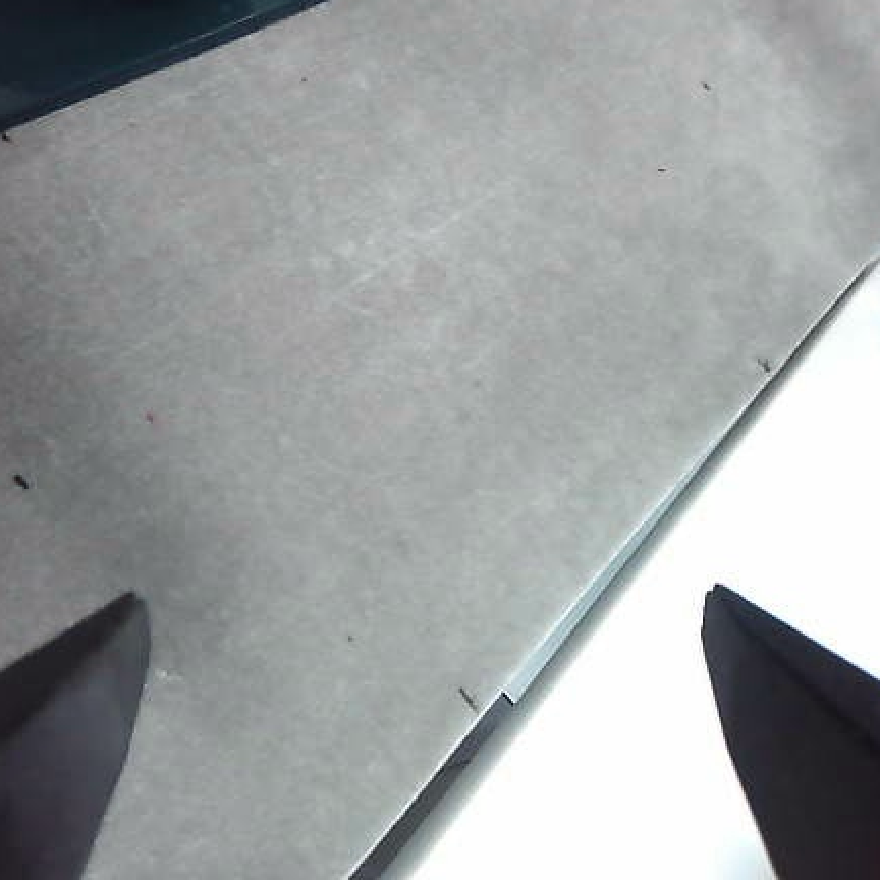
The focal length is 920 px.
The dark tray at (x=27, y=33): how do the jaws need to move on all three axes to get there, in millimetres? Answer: 145 mm left, 75 mm up and 251 mm forward to get there.
